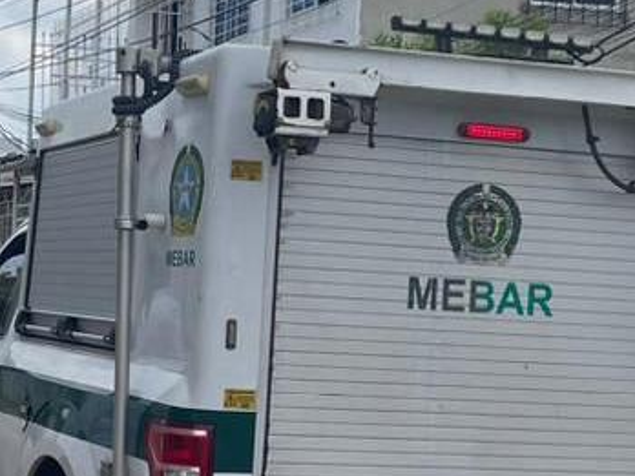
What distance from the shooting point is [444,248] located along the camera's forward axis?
590cm

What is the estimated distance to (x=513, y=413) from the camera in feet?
19.7

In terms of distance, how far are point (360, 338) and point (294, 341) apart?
0.77ft

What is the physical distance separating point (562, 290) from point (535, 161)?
17.5 inches

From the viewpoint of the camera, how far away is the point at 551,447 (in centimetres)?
605

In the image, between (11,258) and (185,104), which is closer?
(185,104)

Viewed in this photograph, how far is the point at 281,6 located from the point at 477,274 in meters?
18.2

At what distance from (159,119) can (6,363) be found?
167 cm

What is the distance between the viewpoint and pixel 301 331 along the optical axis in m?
5.69

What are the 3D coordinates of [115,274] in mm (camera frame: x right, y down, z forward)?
(-715, 130, 6301)

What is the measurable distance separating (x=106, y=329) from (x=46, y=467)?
660 mm

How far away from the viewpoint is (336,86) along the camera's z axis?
5.52 meters

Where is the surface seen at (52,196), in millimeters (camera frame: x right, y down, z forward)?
(-1096, -173, 7313)

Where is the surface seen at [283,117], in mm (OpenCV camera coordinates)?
(-103, -365, 5411)

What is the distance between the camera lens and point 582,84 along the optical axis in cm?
594

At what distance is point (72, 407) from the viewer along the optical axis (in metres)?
6.27

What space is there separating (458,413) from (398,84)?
1.10 m

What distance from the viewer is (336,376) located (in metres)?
5.74

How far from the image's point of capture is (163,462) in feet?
18.0

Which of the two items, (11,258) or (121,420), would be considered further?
(11,258)

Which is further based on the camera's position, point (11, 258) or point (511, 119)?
point (11, 258)
